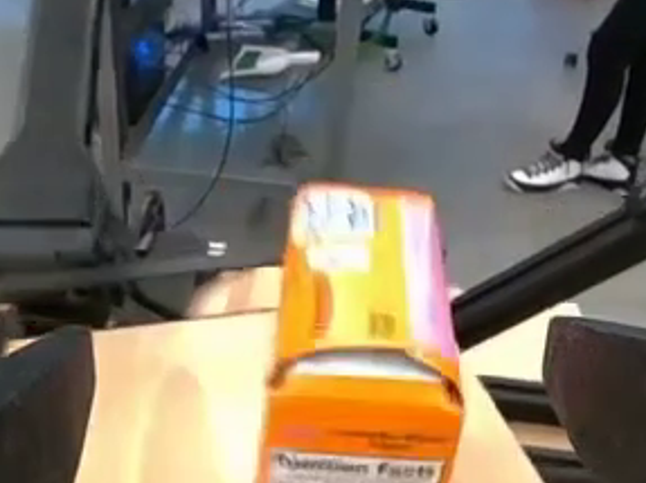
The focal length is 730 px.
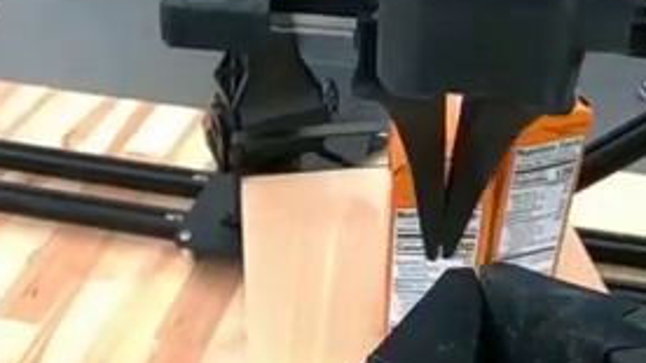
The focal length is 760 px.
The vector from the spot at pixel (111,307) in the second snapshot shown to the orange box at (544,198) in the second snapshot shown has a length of 0.4m.
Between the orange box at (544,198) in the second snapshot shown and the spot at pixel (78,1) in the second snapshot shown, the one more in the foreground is the orange box at (544,198) in the second snapshot shown.
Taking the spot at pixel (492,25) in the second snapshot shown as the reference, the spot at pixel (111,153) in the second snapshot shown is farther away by 0.6m.
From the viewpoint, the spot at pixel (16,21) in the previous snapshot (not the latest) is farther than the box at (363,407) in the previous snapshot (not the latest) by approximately 3.1m.
